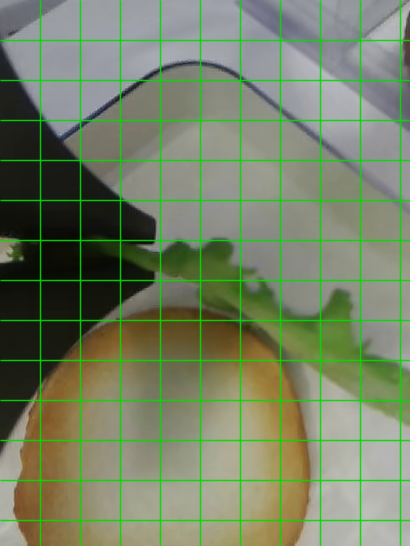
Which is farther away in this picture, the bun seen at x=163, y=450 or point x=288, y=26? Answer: Point x=288, y=26.
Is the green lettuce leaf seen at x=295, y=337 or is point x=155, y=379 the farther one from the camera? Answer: Point x=155, y=379.
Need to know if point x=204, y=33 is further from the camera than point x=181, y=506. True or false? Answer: True.
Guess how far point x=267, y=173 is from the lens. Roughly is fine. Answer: Around 23 centimetres.
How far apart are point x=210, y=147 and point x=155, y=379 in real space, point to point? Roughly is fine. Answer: Around 11 centimetres.
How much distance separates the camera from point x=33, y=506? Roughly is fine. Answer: Around 16 centimetres.
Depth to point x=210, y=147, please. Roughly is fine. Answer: Around 23 centimetres.
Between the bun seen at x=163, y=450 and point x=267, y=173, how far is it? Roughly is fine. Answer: Around 13 centimetres.
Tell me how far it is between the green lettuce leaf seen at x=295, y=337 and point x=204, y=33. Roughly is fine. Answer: Around 19 centimetres.
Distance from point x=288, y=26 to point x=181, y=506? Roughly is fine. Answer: Around 24 centimetres.
